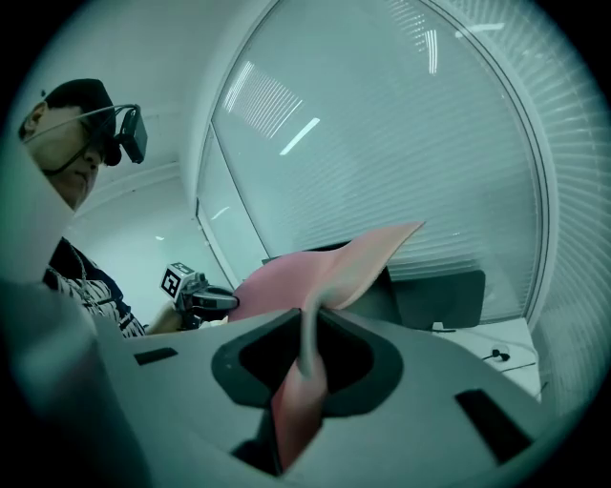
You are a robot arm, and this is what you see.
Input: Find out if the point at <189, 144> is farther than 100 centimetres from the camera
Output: Yes.
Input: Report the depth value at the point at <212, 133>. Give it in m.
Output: 0.895 metres.
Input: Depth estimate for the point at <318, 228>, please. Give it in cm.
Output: 61.0 centimetres.
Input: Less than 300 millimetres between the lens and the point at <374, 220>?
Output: No.
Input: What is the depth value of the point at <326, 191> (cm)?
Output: 51.0 centimetres.
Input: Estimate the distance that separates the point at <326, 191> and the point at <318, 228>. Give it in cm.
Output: 16.4 centimetres.
